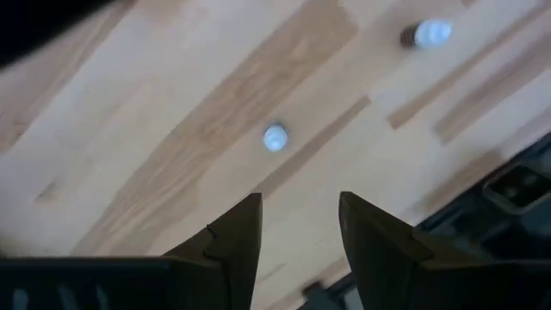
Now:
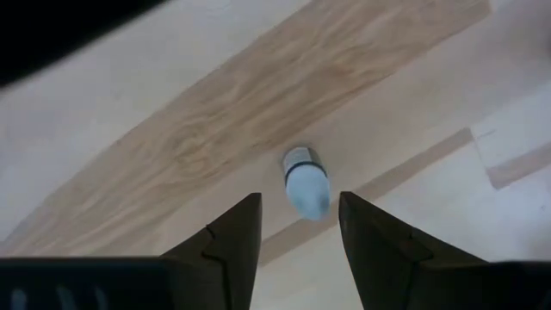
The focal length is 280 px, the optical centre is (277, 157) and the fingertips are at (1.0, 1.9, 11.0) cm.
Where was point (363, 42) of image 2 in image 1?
[294, 58]
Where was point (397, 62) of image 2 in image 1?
[315, 66]
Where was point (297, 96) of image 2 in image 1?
[264, 93]
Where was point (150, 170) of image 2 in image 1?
[189, 147]
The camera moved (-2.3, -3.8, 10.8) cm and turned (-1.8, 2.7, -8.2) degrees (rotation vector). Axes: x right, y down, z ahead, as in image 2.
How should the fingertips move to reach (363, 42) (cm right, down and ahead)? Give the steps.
Match in image 1: (294, 58)
Lens distortion: small
Corrected for the turn = (294, 58) rotated by (1.8, -2.7, 8.2) degrees = (296, 51)
Parallax in x = 296 - 363 = -67 px
Pixels from centre = 296 - 277 = 19 px
Depth = (focal length * move right - pixels from centre * move ahead) / parallax = (280 * (-2.3) - 19 * 10.8) / (-67) = (-644 - 205.2) / (-67) = -849.2 / (-67) = 12.7 cm
Right of the camera = (x - centre x) * depth / focal length = (363 - 277) * 12.7 / 280 = 3.9 cm
Down from the camera = (y - centre y) * depth / focal length = (42 - 157) * 12.7 / 280 = -5.2 cm
From the fingertips = (right, down, depth) - fingertips = (3.9, -5.2, 12.7) - (1.0, 1.9, 11.0) = (2.9, -7.1, 1.7) cm
Between the fingers? no
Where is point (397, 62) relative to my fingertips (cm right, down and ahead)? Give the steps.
Match in image 1: (315, 66)
Lens distortion: small
Corrected for the turn = (315, 66) rotated by (1.8, -2.7, 8.2) degrees = (315, 62)
Parallax in x = 315 - 397 = -82 px
Pixels from centre = 315 - 277 = 38 px
Depth = (focal length * move right - pixels from centre * move ahead) / parallax = (280 * (-2.3) - 38 * 10.8) / (-82) = (-644 - 410.4) / (-82) = -1054.4 / (-82) = 12.9 cm
Right of the camera = (x - centre x) * depth / focal length = (397 - 277) * 12.9 / 280 = 5.5 cm
Down from the camera = (y - centre y) * depth / focal length = (62 - 157) * 12.9 / 280 = -4.4 cm
From the fingertips = (right, down, depth) - fingertips = (5.5, -4.4, 12.9) - (1.0, 1.9, 11.0) = (4.5, -6.3, 1.9) cm
Between the fingers? no
